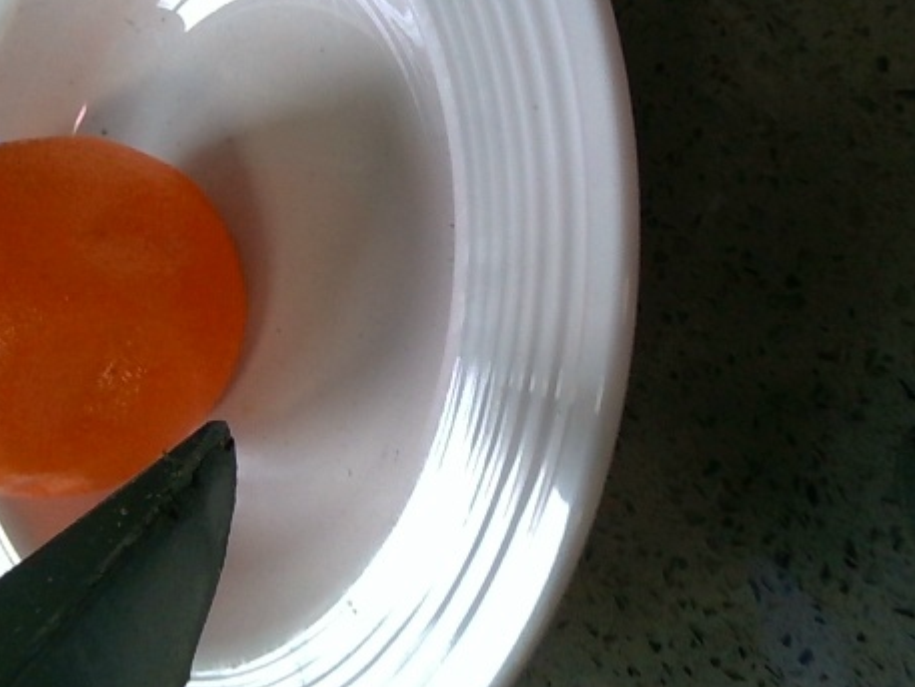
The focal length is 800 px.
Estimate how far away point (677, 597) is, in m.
0.126
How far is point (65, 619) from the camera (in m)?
0.066
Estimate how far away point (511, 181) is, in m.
0.112
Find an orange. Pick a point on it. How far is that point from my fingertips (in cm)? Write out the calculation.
Where the fingertips would meet: pixel (563, 448), depth ≈ 10.0 cm
Orange: pixel (57, 295), depth ≈ 13.8 cm
Forward = object depth - fingertip depth = 13.8 - 10.0 = 3.8 cm
Right of the fingertips ≈ -8.5 cm
Down from the fingertips ≈ -1.8 cm
Straight-line distance = √(forward² + right² + down²) = √(3.8² + (-8.5)² + (-1.8)²) = 9.5 cm
